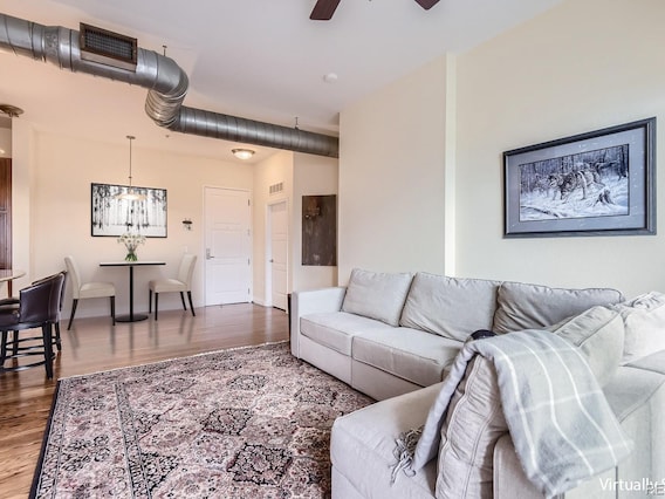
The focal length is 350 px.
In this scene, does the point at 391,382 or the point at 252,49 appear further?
the point at 252,49

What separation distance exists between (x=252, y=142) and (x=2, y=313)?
295 cm

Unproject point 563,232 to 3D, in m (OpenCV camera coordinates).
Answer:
(1.65, -0.12, 2.43)

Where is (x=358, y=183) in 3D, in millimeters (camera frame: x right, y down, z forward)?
(323, -798, 4201)

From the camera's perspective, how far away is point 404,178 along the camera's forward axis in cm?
356

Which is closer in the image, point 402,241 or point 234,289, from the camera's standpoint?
point 402,241

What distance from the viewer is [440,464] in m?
1.00

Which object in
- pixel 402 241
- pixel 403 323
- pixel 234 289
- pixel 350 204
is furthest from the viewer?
pixel 234 289

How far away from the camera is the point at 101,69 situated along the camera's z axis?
2.72m

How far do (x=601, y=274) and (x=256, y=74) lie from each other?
11.4ft

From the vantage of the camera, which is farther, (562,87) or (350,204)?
(350,204)

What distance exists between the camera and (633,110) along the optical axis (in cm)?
210

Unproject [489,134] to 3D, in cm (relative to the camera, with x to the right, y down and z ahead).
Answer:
(135, -99, 293)

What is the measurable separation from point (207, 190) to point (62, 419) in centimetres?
499

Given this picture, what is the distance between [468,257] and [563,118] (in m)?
1.28

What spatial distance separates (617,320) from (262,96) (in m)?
3.99

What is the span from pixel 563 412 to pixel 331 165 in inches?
203

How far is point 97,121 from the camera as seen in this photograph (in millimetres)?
4850

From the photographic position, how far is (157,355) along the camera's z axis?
12.2 ft

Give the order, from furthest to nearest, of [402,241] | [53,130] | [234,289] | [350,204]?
1. [234,289]
2. [53,130]
3. [350,204]
4. [402,241]

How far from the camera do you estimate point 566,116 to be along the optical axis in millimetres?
2436

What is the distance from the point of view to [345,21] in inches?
105

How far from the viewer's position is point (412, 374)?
2.23 meters
